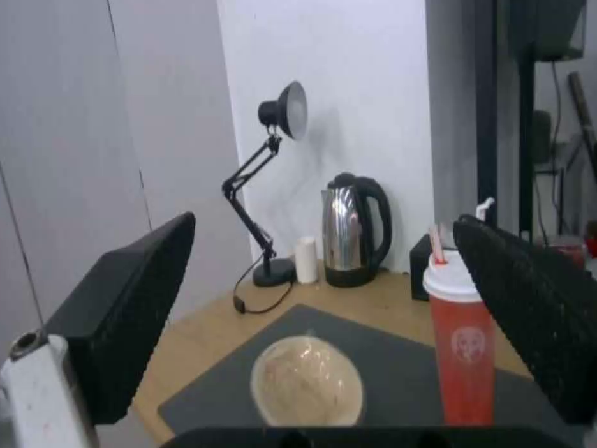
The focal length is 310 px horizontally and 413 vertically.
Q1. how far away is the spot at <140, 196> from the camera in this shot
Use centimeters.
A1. Somewhere near 109.9 cm.

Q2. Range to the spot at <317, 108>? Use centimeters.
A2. 98.3 cm from the camera.

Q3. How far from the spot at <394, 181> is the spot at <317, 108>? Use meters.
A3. Roughly 0.303 m.

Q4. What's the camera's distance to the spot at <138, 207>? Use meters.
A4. It's 1.100 m away.

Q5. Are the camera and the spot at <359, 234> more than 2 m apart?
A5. no

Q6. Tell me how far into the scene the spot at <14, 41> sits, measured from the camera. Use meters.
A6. I'd estimate 0.885 m.

